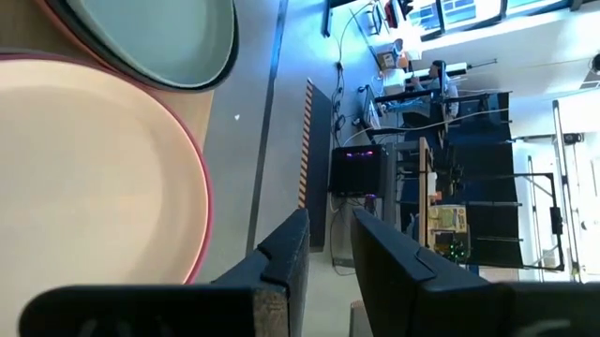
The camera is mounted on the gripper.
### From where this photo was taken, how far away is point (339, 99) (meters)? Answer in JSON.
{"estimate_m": 3.263}

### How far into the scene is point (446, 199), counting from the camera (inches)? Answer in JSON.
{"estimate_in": 117.0}

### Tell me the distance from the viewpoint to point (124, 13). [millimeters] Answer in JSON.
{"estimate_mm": 239}

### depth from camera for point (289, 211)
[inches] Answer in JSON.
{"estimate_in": 91.3}

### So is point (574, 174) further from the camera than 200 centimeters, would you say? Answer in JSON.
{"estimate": true}

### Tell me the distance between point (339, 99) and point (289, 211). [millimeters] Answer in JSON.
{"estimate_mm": 1507}

